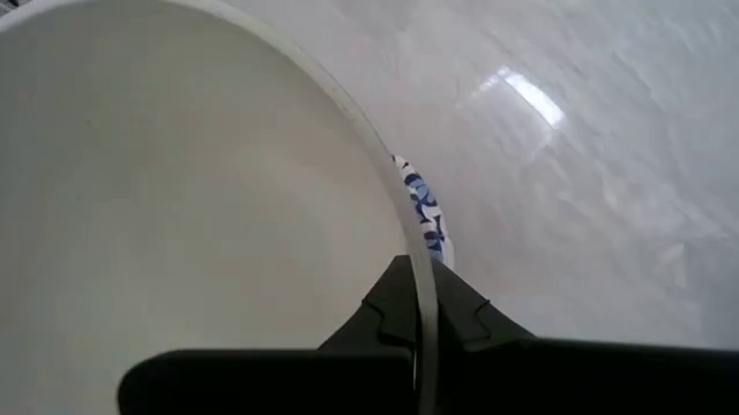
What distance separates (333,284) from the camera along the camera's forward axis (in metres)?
0.121

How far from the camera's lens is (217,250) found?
131 mm

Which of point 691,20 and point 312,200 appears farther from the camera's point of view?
point 691,20

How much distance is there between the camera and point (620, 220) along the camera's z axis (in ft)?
0.779

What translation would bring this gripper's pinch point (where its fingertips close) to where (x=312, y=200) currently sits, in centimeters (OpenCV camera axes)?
(-3.1, -2.2, 1.0)

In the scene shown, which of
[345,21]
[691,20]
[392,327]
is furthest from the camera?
[345,21]

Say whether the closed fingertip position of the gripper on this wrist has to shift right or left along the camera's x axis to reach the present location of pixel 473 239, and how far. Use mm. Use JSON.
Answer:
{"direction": "right", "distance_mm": 59}

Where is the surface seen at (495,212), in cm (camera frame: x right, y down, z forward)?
(8.3, 0.1, 26.2)

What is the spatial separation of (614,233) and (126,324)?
0.264m

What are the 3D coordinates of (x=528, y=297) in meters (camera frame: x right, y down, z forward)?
(0.103, 0.058, 0.254)

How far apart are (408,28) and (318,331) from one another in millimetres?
244

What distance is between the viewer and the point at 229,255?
0.131 m

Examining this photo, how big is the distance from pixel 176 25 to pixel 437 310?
99 millimetres

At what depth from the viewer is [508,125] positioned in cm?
26.0

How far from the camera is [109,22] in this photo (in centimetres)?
10.1

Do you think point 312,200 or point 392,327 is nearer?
point 392,327

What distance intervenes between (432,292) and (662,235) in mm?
222

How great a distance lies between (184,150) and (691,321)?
28.5cm

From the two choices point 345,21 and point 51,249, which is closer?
point 51,249

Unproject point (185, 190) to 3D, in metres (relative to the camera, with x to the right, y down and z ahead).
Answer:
(-0.065, -0.007, 0.128)

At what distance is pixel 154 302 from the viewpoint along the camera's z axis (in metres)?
0.134

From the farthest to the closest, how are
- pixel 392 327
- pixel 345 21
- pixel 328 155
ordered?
pixel 345 21, pixel 328 155, pixel 392 327

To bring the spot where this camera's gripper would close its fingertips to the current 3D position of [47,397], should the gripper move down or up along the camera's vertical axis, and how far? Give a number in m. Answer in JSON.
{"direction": "down", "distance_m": 0.043}

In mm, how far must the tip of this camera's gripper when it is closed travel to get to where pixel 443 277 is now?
21

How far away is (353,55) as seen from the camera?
29.8 cm

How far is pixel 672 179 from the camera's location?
0.750 feet

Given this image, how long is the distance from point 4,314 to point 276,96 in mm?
117
